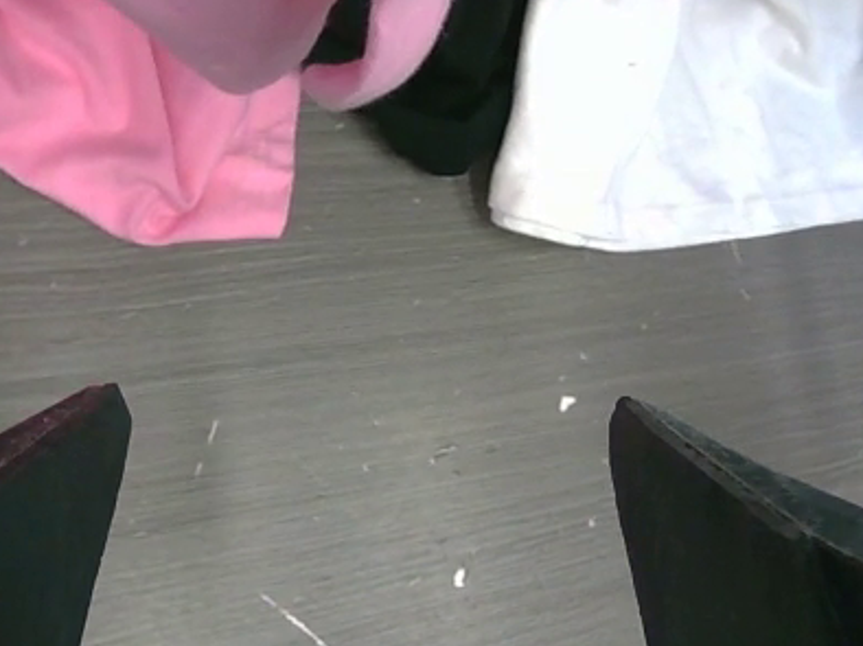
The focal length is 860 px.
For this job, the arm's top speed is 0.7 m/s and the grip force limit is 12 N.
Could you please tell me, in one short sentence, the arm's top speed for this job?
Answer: The arm's top speed is 0.7 m/s.
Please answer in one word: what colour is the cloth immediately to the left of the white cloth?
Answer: Black
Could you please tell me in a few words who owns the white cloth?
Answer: I can't tell from the photo.
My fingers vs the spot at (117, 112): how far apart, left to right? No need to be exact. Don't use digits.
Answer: Left eleven centimetres
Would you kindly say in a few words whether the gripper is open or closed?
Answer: The gripper is open.
